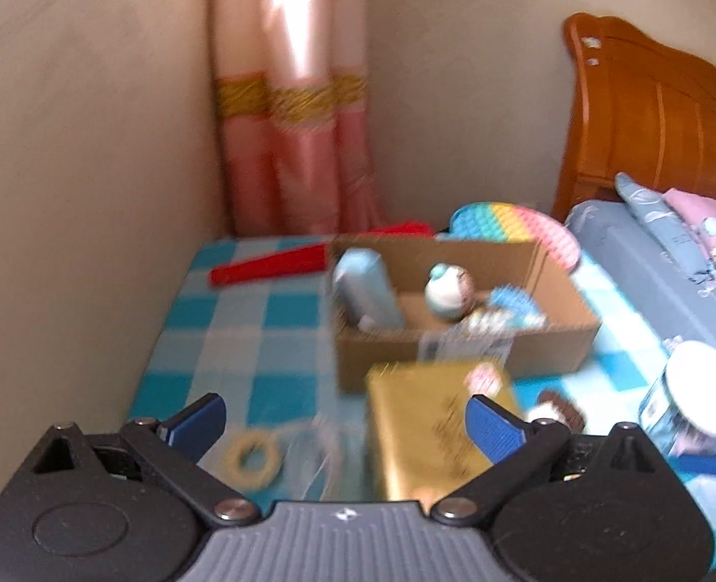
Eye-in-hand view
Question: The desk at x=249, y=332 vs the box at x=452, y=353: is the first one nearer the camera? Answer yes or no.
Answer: no

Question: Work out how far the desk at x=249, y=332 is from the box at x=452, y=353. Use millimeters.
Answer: About 196mm, straight-line.

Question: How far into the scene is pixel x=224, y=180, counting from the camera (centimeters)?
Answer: Looks like 60.3cm.

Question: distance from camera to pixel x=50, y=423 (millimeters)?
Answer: 167mm, roughly.

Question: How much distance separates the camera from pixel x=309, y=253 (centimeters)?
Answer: Approximately 44.4cm.

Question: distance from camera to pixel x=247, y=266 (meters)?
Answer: Close to 0.428m.

